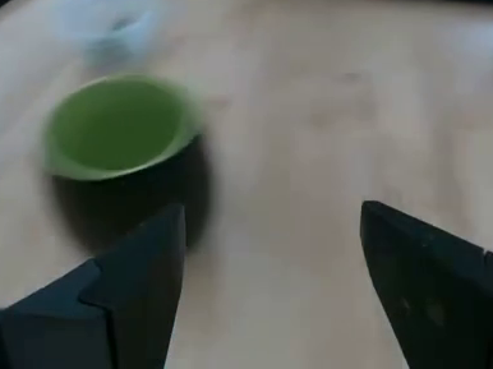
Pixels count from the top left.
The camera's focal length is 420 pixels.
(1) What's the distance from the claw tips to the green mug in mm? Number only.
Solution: 180
